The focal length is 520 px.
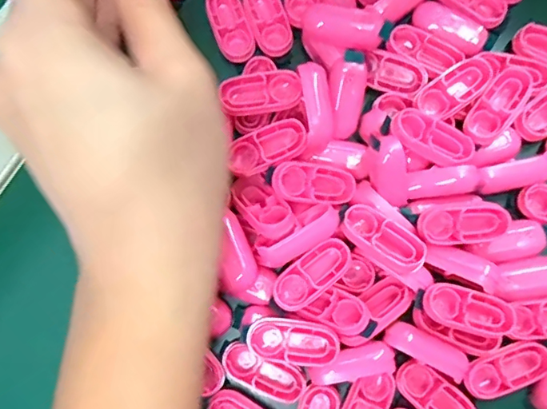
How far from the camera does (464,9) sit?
0.735ft

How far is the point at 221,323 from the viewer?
0.21 metres

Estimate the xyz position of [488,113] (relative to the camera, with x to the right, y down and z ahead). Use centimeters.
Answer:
(8.7, -3.7, 20.8)

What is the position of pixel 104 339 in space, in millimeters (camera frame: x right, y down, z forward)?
(-50, 40, 153)

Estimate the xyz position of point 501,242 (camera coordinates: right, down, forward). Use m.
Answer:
(0.091, 0.015, 0.206)

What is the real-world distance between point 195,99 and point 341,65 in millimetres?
75

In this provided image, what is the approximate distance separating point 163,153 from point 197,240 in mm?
28

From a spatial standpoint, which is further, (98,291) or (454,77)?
(454,77)

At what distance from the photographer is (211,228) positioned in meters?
0.16

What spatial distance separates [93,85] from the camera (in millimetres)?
141

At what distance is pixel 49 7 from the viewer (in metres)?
0.14

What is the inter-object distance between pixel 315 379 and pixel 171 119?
11.6cm

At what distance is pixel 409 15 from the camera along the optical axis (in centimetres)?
22.6

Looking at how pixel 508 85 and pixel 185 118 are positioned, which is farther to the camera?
pixel 508 85

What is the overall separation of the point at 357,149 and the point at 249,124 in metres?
0.05

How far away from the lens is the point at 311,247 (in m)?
0.20

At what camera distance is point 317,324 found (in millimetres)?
194

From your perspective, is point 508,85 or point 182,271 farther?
point 508,85

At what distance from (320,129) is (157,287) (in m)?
0.09

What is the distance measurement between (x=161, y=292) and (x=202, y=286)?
0.047 feet

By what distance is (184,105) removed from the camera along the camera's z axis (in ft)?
0.50
